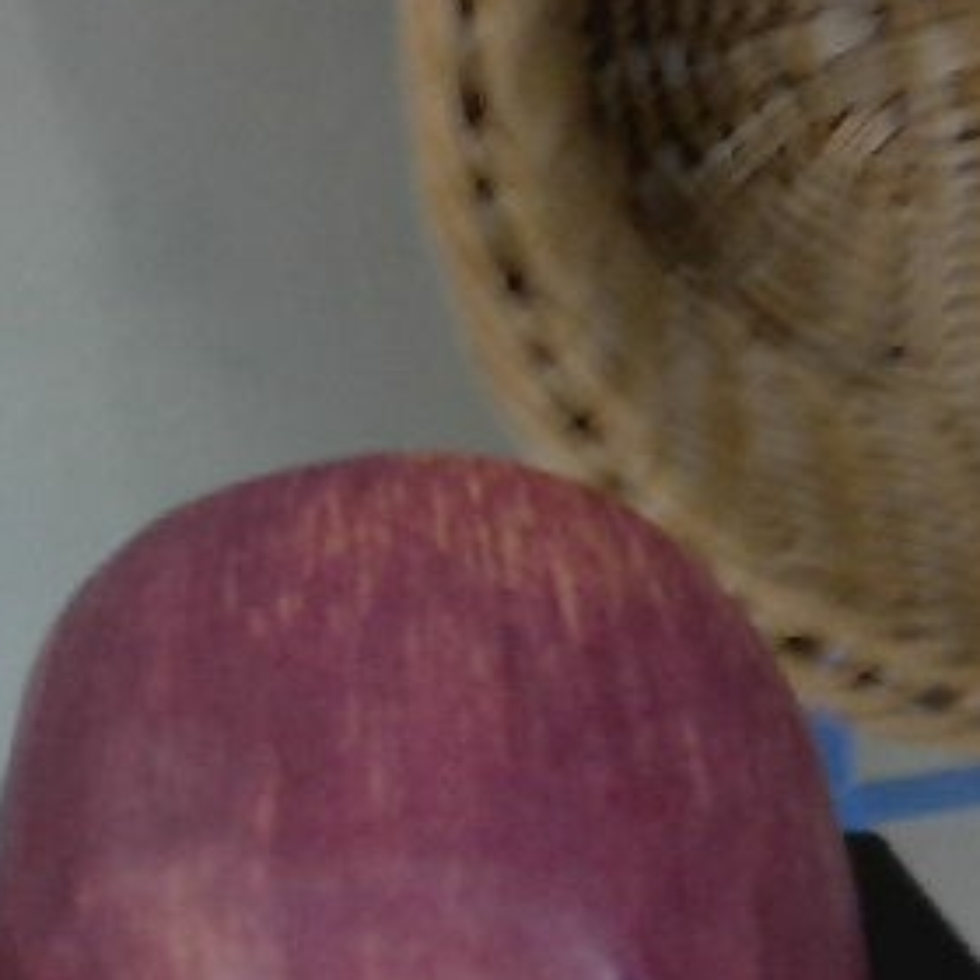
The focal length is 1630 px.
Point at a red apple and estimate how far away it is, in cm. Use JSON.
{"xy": [414, 841], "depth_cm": 12.4}
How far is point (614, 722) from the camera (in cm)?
12.8
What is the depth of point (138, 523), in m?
0.317
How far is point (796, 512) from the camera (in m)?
0.271
